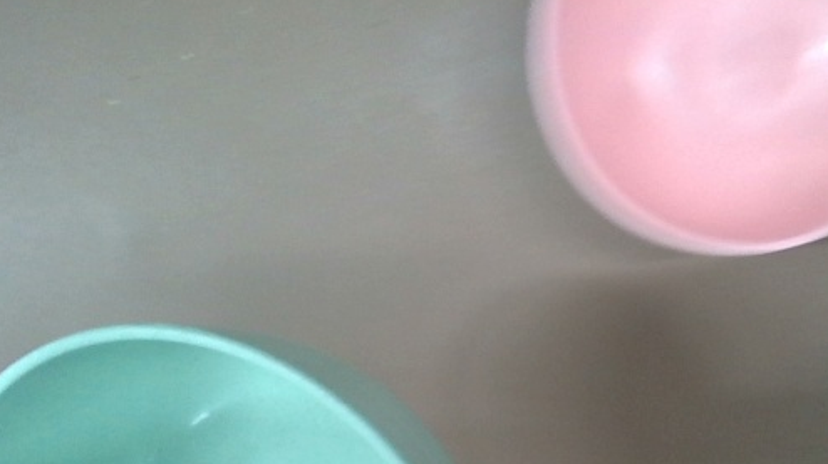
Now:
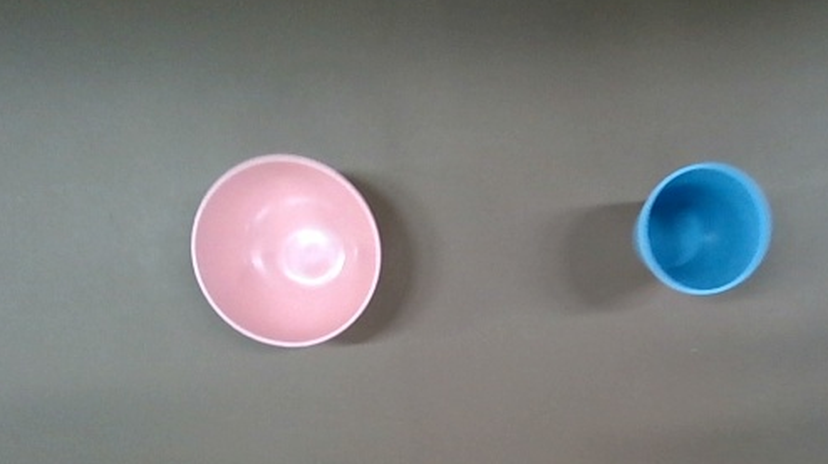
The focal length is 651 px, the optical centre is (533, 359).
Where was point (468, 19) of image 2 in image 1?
out of view
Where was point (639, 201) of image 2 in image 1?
out of view
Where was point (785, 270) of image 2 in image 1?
out of view
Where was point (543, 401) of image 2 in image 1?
out of view
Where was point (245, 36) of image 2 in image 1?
out of view
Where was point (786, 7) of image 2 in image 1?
out of view
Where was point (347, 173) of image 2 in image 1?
out of view
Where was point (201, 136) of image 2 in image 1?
out of view
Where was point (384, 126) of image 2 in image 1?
out of view
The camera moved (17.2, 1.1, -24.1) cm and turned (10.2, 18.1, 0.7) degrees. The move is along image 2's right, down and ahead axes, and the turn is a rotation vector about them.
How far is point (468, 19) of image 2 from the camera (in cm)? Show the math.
Same point in image 1: out of view, so can't triangulate
Estimated depth: about 49.5 cm
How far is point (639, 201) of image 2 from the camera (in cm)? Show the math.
Same point in image 1: out of view, so can't triangulate
Estimated depth: about 51.9 cm
